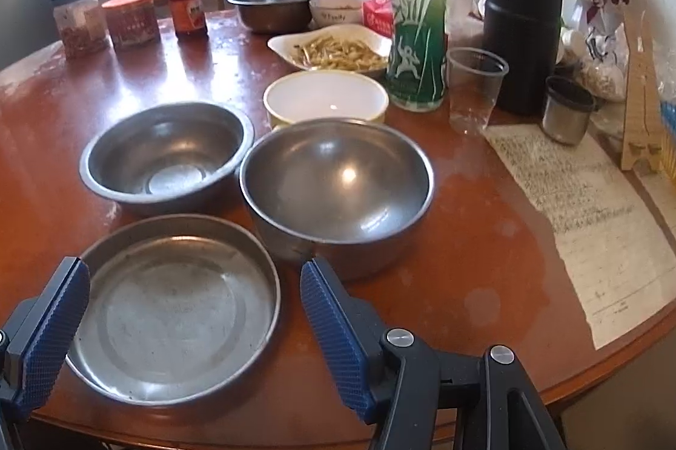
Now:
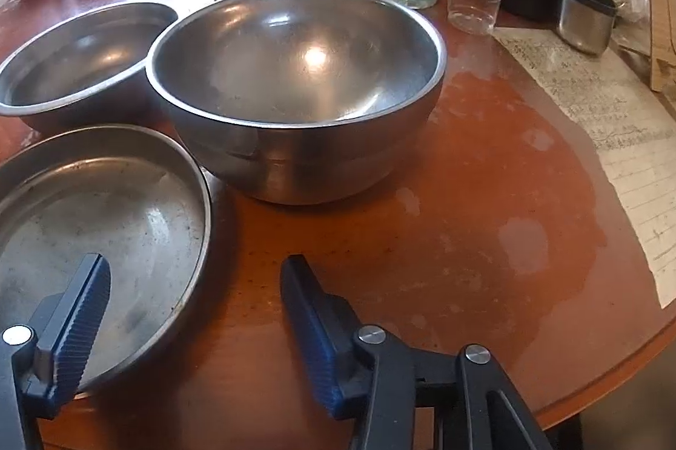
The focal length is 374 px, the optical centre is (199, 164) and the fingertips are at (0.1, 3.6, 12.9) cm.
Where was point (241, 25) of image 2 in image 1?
[300, 151]
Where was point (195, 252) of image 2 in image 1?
[265, 310]
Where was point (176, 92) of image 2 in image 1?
[257, 203]
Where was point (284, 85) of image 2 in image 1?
[325, 196]
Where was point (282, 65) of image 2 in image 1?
[325, 180]
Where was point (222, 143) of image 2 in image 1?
[287, 242]
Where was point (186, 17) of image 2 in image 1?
[260, 141]
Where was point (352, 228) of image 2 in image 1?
[367, 294]
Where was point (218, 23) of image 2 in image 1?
[284, 148]
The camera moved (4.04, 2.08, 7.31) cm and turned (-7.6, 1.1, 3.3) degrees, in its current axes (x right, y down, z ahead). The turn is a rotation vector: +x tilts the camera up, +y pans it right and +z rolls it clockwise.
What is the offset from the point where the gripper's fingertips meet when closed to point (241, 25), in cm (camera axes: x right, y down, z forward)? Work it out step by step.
Same point in image 1: (300, 151)
Lens distortion: too large to triangulate
Depth by eye ≈ 17.7 cm
Right of the camera ≈ 2.1 cm
Down from the camera ≈ -6.9 cm
From the fingertips = (right, down, depth) - fingertips = (2.1, -6.9, 17.7) - (0.1, 3.6, 12.9) = (2.0, -10.5, 4.8) cm
Between the fingers? no
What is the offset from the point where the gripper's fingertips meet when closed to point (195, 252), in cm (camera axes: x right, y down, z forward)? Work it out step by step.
Same point in image 1: (265, 310)
Lens distortion: too large to triangulate
Depth by eye ≈ 14.4 cm
Right of the camera = (x - centre x) · depth / focal length = (195 - 199) · 14.4 / 374 = -0.2 cm
Down from the camera = (y - centre y) · depth / focal length = (252 - 164) · 14.4 / 374 = 3.4 cm
From the fingertips = (right, down, depth) - fingertips = (-0.2, 3.4, 14.4) - (0.1, 3.6, 12.9) = (-0.3, -0.2, 1.5) cm
Between the fingers? maybe
